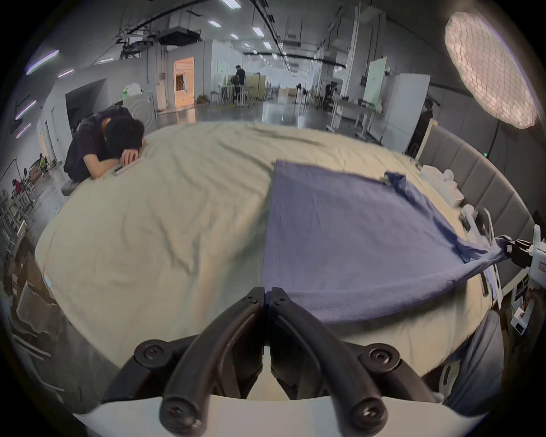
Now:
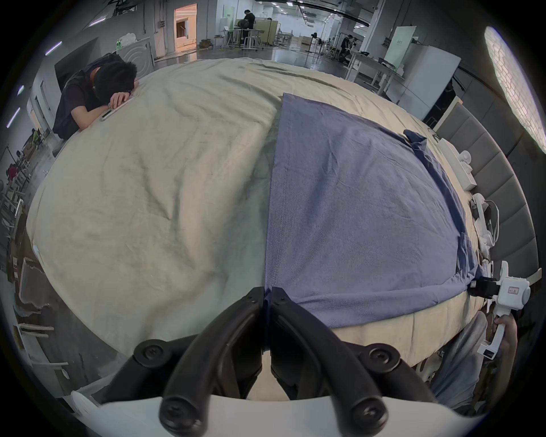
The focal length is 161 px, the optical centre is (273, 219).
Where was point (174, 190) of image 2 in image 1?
[193, 254]
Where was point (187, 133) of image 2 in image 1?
[198, 203]
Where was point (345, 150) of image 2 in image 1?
[329, 209]
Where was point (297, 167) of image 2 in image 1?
[289, 231]
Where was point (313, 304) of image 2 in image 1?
hidden
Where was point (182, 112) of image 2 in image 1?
[191, 182]
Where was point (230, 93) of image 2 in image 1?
[230, 163]
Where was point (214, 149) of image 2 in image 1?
[223, 219]
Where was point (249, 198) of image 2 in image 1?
[254, 259]
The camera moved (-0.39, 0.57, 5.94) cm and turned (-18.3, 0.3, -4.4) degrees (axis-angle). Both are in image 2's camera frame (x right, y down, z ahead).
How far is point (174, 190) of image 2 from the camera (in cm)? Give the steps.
Same point in image 1: (193, 254)
Lens distortion: too large to triangulate
Estimated depth ~ 18.3 cm
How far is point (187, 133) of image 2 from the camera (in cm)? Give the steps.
Same point in image 1: (198, 203)
Lens distortion: too large to triangulate
Estimated depth ~ 23.4 cm
